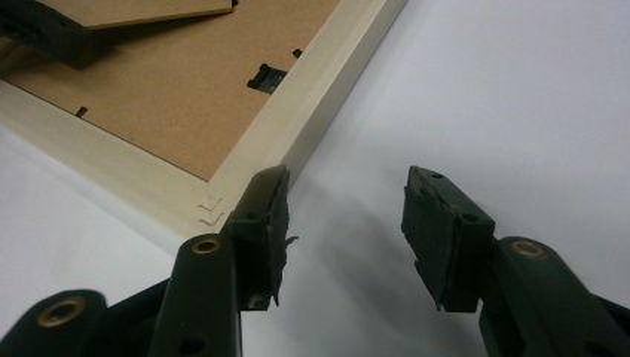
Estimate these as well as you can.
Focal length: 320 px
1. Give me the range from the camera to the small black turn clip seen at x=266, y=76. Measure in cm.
16.0 cm
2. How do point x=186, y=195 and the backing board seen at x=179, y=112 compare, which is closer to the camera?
point x=186, y=195
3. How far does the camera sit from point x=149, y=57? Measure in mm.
184 mm
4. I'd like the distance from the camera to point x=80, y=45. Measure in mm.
172 mm
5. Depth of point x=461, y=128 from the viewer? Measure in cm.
13.6 cm
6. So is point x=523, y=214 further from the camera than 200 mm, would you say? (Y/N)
N
